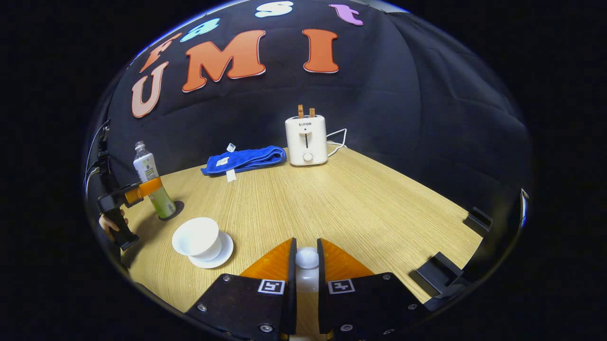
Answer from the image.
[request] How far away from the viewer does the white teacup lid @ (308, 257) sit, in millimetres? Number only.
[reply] 111
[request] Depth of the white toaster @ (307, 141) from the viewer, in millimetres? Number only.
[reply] 478
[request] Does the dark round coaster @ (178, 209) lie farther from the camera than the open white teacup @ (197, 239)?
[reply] yes
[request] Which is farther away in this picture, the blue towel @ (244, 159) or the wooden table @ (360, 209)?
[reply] blue towel
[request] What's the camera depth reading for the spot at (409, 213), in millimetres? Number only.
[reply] 229
